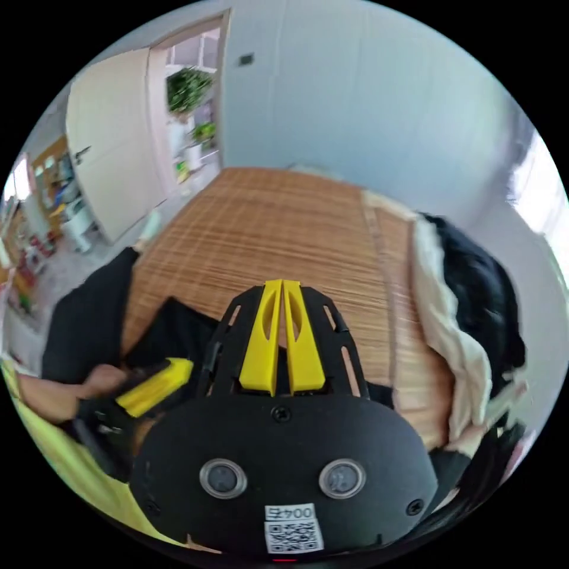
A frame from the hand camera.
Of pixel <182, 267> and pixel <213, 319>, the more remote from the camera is pixel <182, 267>.
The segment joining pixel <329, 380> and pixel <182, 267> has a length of 473 mm.
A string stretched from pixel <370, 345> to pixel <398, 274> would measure 283 mm.
